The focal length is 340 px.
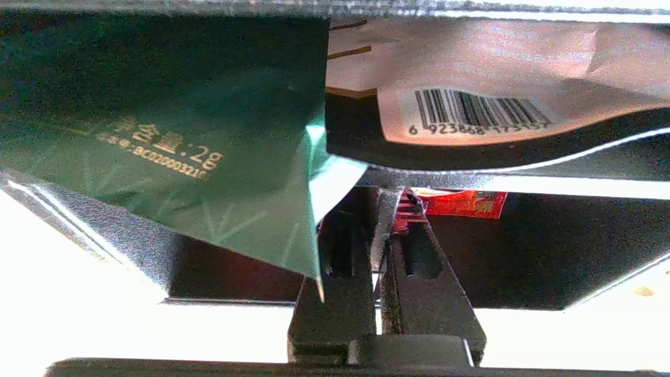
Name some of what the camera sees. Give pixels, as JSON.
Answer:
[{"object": "dark green packet", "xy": [172, 141]}, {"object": "red packet", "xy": [460, 203]}, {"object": "barcode", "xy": [471, 112]}]

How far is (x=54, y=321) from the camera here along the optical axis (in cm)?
74.7
